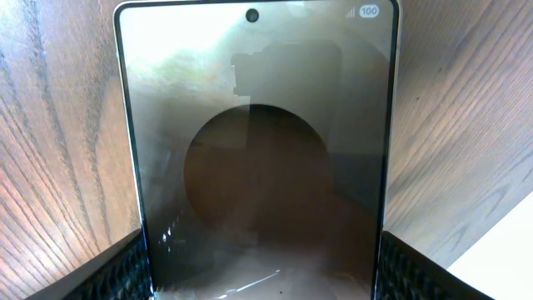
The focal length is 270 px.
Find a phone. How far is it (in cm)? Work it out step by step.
Location: (260, 78)
Endpoints: (131, 149), (387, 149)
Size in pixels = 387 − 131 = 256 px
Physical size ≈ 7.8 cm
Distance from the camera = focal length × physical size ÷ size in pixels = 270 × 7.8 ÷ 256 = 8.2 cm
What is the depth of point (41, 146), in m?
0.154
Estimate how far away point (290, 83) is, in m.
0.076
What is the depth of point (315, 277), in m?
0.090
